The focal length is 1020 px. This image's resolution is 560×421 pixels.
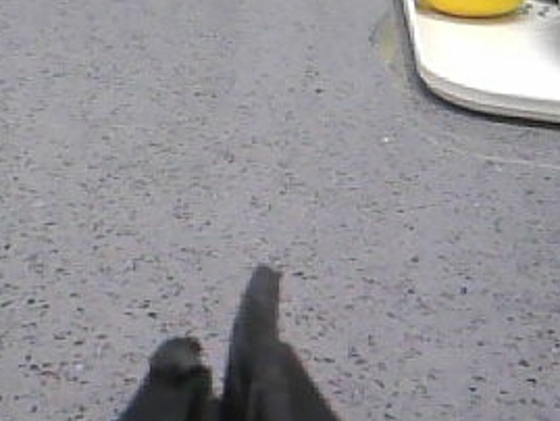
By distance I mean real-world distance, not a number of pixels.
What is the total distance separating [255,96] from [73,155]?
0.334 feet

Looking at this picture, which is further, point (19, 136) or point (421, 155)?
point (421, 155)

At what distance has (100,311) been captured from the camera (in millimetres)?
274

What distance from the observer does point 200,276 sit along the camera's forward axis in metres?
0.297

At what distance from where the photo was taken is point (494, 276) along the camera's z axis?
1.049 feet

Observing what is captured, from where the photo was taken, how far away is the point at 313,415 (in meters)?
0.097

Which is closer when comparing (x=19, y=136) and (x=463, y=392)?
(x=463, y=392)

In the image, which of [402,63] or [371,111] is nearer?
[371,111]

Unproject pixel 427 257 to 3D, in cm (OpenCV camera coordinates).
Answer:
(4.7, 1.5, 32.5)

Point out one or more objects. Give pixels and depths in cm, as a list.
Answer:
- tray [506,71]: 50.8 cm

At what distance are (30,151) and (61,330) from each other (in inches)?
4.42

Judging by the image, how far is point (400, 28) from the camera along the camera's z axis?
556mm

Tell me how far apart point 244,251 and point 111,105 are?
0.399ft

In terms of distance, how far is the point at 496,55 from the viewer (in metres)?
0.531

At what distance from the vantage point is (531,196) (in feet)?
1.238

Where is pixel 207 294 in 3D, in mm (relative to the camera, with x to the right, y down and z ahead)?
(-21, 24, 289)

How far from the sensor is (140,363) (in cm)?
25.6

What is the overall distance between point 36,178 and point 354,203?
0.109 m
